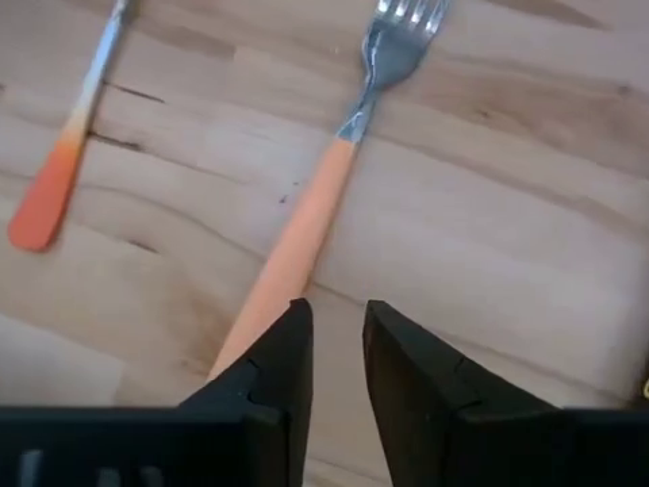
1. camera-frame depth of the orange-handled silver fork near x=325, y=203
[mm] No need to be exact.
164
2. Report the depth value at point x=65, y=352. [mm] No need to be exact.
165
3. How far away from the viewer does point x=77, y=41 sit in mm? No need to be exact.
170
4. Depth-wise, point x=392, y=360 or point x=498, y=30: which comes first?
point x=392, y=360
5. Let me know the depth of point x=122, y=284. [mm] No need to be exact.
166
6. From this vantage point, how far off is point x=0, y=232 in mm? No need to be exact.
167
